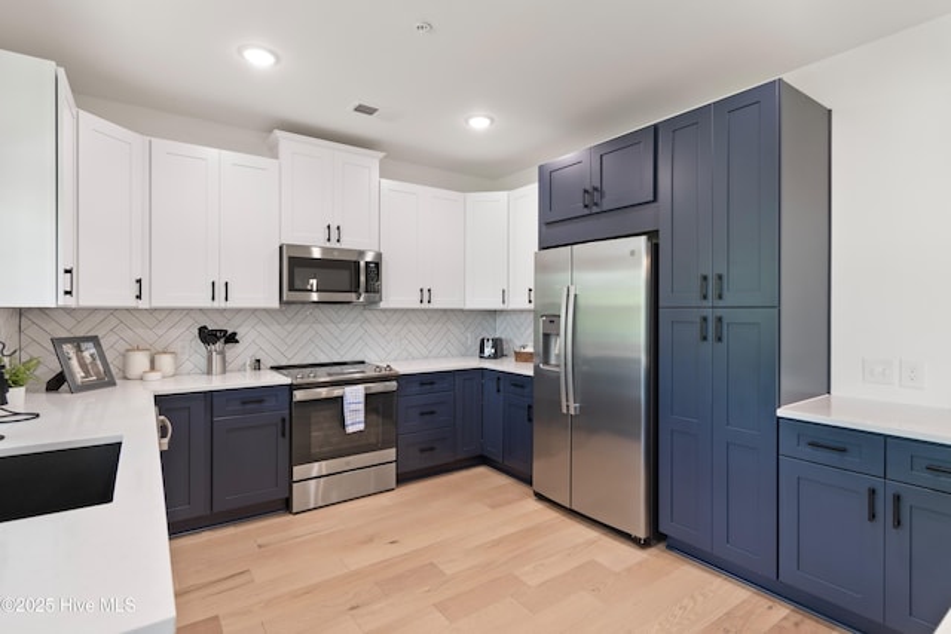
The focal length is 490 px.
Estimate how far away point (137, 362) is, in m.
3.135
